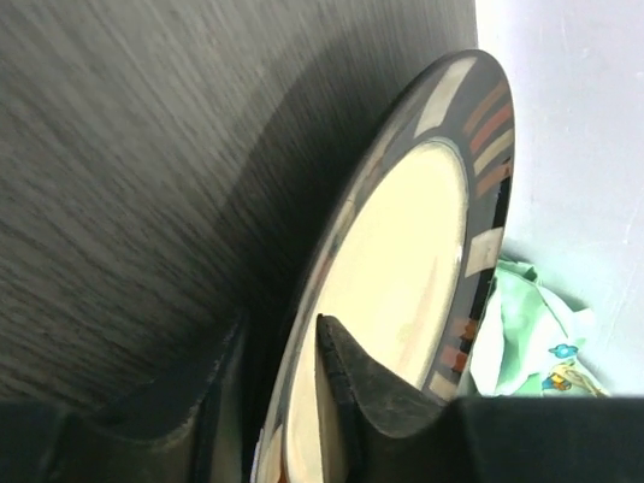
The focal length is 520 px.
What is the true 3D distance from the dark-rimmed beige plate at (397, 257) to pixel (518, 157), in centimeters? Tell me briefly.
Pixel (518, 157) lies at a distance from the dark-rimmed beige plate at (397, 257) of about 18.3 cm.
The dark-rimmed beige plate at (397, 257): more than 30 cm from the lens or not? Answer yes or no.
No
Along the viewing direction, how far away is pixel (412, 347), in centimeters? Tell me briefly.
Pixel (412, 347) has a depth from the camera of 27.0 cm.
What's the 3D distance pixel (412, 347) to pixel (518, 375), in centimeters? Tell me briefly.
Measured in 3D, the distance from pixel (412, 347) to pixel (518, 375) is 29.6 cm.
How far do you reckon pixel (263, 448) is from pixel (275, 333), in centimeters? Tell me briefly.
Pixel (263, 448) and pixel (275, 333) are 4.6 cm apart.
